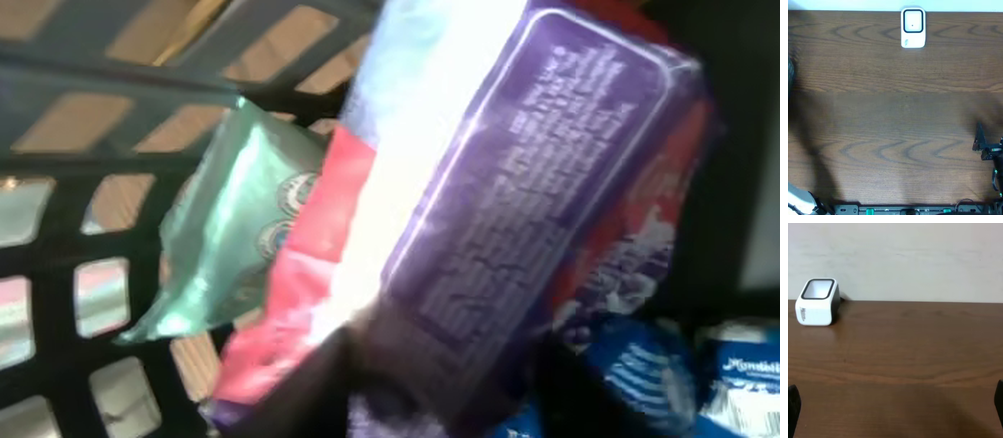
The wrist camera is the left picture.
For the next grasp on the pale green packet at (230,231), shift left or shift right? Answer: left
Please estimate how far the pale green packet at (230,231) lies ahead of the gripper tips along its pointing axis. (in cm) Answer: 3.1
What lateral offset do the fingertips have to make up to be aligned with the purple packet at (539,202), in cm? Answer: right by 1.5
